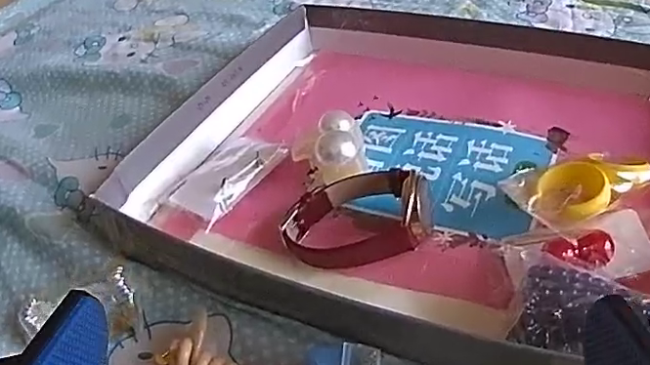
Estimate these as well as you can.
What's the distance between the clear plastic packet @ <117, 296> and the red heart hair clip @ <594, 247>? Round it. ~22 centimeters
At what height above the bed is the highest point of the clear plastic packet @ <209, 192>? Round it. ~2 centimeters
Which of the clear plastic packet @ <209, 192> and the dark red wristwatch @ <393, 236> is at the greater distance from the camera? The clear plastic packet
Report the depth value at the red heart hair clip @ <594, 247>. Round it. ~24 centimeters
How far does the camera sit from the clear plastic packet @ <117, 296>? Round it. ~27 centimeters
